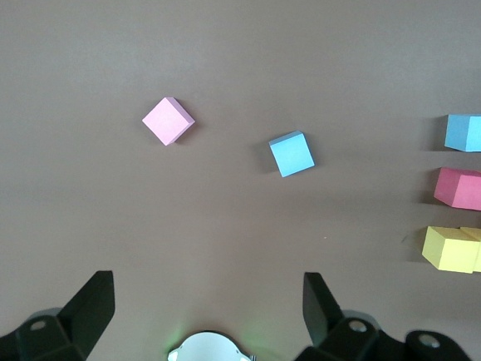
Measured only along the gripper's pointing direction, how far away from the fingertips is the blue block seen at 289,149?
0.400 m
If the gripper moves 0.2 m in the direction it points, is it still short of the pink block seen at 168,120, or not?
Yes
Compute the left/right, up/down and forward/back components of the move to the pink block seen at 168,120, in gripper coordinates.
Left by 0.096 m; up by 0.112 m; forward by 0.412 m
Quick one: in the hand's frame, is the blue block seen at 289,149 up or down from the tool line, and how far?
Up by 0.062 m
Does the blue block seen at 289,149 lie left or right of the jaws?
Right
